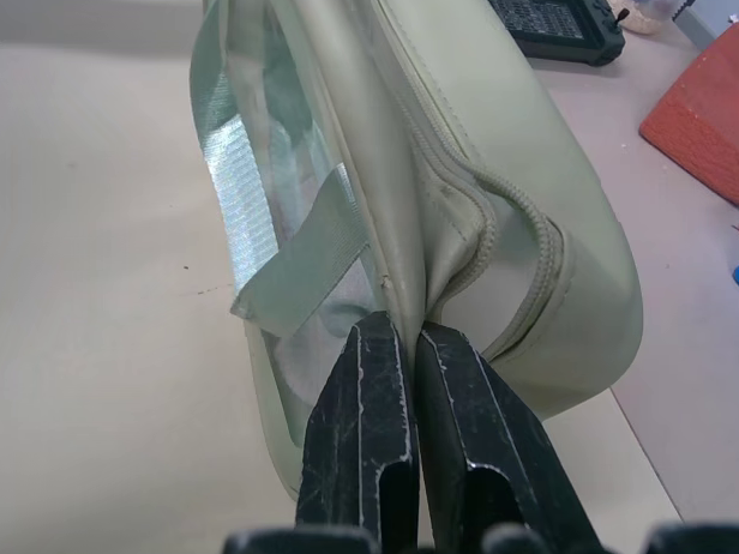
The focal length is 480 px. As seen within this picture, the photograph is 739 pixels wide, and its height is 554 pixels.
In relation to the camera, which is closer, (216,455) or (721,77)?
(216,455)

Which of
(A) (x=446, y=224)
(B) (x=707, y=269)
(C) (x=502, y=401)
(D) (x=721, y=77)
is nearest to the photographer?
(C) (x=502, y=401)

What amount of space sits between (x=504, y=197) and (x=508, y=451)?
0.06m

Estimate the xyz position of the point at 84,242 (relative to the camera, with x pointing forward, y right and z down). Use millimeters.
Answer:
(240, -145, -17)

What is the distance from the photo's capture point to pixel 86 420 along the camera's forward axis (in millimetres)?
200

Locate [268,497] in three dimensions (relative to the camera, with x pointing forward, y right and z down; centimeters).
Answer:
(20.3, -4.4, 9.5)

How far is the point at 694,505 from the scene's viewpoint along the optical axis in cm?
25.7

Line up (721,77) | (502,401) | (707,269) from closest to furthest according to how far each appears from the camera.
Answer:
(502,401) → (707,269) → (721,77)

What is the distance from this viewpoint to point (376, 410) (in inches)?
2.56

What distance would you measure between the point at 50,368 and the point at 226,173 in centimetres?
11.7

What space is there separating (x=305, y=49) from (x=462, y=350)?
82 mm

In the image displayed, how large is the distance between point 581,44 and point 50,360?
497 mm

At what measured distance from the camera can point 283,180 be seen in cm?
17.2

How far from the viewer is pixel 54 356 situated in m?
0.21

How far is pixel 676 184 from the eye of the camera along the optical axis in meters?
0.42

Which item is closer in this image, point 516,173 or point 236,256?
point 516,173

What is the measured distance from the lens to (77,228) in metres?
0.24

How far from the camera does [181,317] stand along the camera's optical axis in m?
0.23

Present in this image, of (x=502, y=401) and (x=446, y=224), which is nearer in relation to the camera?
(x=502, y=401)

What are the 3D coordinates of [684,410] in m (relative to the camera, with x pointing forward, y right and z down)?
(0.289, 0.192, 0.082)

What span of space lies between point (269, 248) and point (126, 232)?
0.12 m

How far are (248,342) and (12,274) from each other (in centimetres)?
11.6

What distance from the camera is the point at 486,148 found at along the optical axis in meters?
0.11
